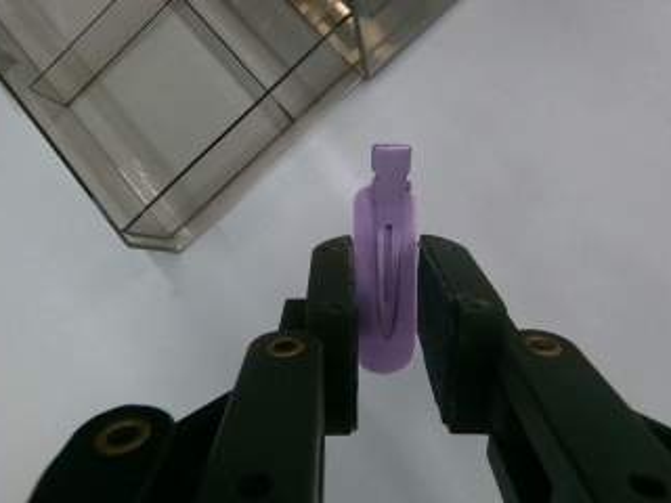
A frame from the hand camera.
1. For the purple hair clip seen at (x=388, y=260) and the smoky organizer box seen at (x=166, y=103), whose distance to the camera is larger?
The smoky organizer box
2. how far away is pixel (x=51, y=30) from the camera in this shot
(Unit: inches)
Roughly 7.5 inches
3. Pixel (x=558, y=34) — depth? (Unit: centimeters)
Roughly 15.6 centimeters
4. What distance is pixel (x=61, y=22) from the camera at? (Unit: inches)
Roughly 7.5 inches
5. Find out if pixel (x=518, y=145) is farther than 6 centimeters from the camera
Yes
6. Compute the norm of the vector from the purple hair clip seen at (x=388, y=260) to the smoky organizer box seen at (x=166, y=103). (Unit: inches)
Roughly 4.9 inches
